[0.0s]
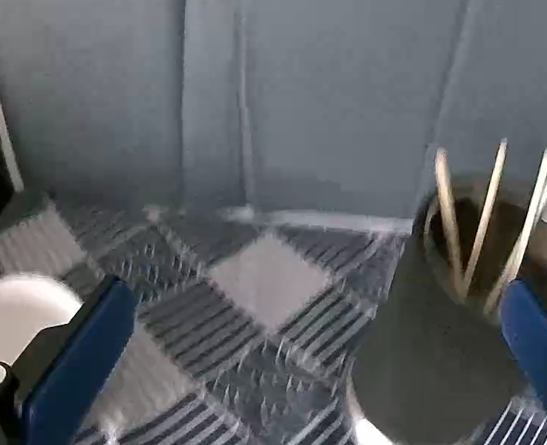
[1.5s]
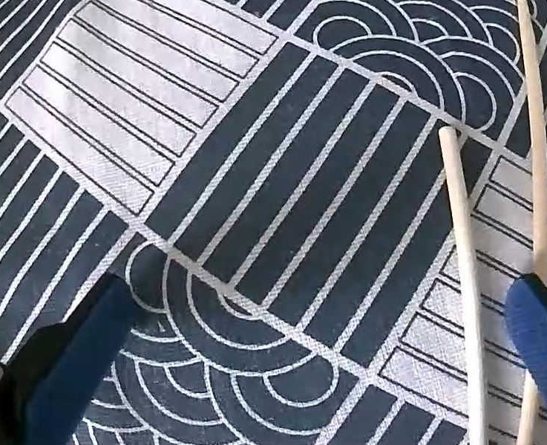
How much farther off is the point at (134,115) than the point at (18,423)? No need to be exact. Approx. 70 mm
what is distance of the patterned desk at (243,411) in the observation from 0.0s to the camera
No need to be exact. Approx. 297 mm
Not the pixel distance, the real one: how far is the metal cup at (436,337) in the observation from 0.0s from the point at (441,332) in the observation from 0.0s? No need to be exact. Approx. 6 mm
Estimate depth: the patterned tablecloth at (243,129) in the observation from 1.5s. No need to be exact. Approx. 131 mm
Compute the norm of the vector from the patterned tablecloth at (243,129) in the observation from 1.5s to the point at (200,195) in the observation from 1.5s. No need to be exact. Approx. 23 mm
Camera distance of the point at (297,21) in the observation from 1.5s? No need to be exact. Approx. 139 mm
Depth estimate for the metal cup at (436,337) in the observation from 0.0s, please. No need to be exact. Approx. 197 mm
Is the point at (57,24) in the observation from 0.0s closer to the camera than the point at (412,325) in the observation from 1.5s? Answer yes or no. No
